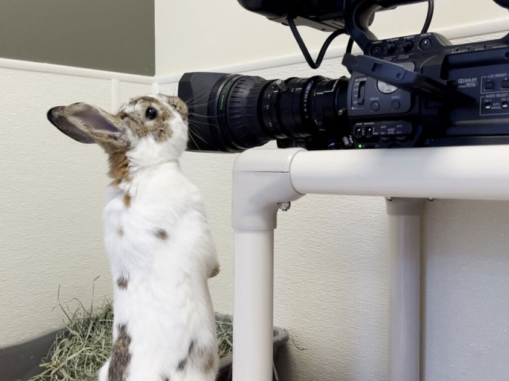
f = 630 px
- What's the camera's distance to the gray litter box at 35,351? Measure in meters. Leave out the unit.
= 1.029
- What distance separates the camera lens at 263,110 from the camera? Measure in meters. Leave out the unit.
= 0.713
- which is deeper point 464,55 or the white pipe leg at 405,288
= white pipe leg at 405,288
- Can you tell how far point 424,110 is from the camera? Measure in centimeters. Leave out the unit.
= 57.5
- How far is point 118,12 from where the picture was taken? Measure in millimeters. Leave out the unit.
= 1229
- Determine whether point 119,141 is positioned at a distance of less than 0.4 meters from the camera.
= no
